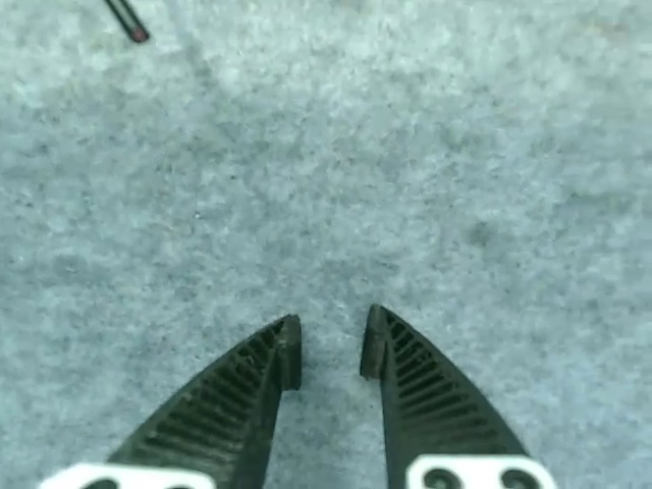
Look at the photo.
Would you say the surface at x=428, y=469 lies more than 200 mm from where the camera is?
Answer:
No
For this image, determine the depth of the surface at x=469, y=469. Measure in mm.
Answer:
77
In this picture, how far from the camera is the surface at x=425, y=471 (mm)?
Answer:
77
What's the camera's distance to the surface at x=434, y=468 (mm)?
Answer:
76
What is the Euclidean distance between the surface at x=469, y=469 and the surface at x=428, y=469 (mm)?
Answer:
7
